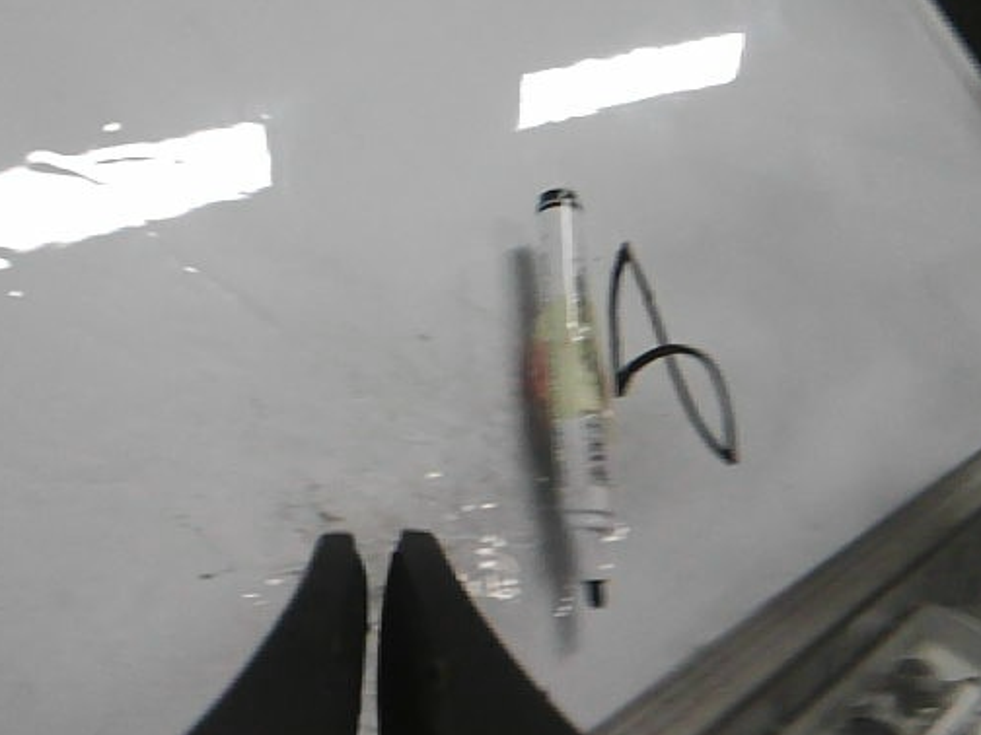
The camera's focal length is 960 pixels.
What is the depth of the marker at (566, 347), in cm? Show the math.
Actual size ≈ 12.9 cm
Opposite edges: (543, 193), (605, 600)
Apparent size = √((605 − 543)² + (600 − 193)²) = 412 px
Depth = focal length × actual size ÷ apparent size = 960 × 12.9 ÷ 412 = 30.1 cm
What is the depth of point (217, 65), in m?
0.279
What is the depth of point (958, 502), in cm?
38.7
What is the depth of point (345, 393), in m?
0.263
